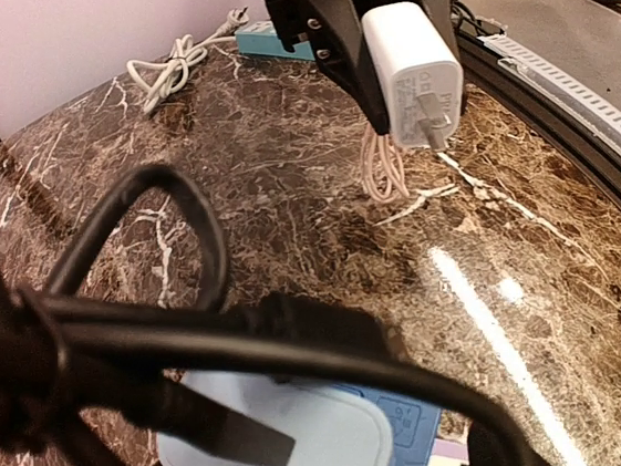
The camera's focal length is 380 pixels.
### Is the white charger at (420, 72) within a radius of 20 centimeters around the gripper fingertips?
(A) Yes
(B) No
(A)

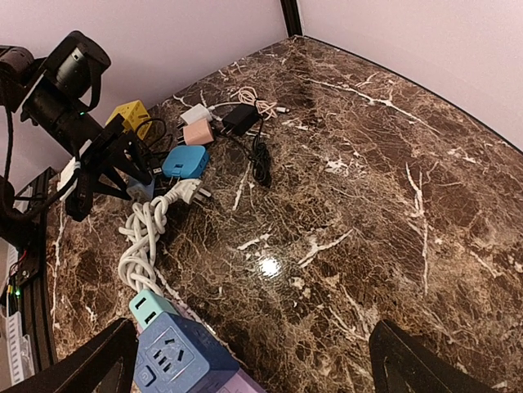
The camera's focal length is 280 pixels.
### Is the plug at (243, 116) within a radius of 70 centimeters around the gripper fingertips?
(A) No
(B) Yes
(B)

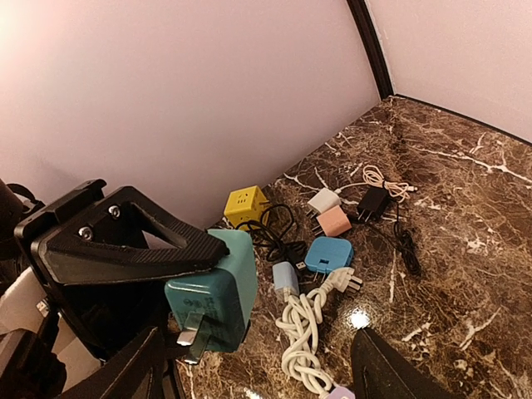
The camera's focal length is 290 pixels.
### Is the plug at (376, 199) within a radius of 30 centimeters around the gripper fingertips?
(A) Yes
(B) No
(B)

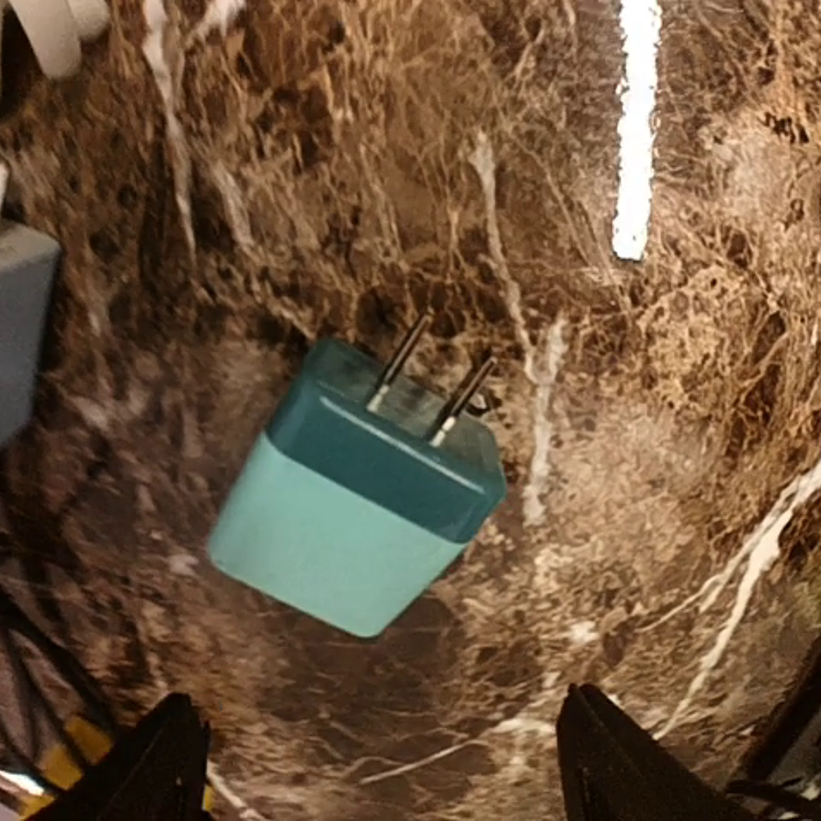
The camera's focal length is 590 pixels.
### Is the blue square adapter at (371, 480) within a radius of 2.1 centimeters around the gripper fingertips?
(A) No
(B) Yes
(A)

